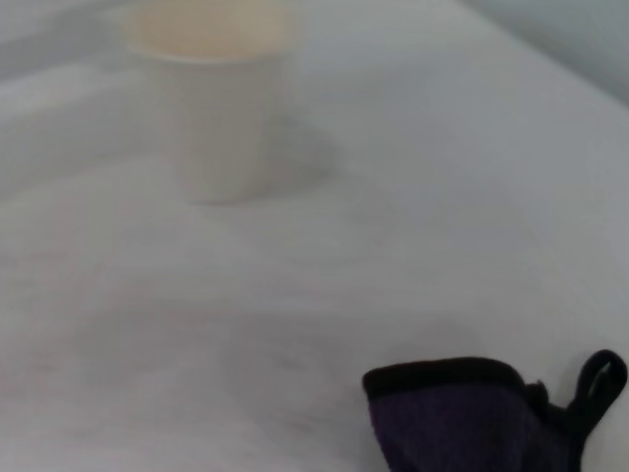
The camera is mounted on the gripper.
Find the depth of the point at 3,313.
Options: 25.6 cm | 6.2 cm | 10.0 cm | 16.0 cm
25.6 cm

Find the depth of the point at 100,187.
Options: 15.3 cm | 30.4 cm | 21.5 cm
30.4 cm

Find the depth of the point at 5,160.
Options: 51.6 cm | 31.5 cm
31.5 cm

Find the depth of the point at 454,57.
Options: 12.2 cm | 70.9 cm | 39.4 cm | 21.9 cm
39.4 cm

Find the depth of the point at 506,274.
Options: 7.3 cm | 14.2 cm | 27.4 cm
27.4 cm

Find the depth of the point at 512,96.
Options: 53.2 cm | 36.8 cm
36.8 cm

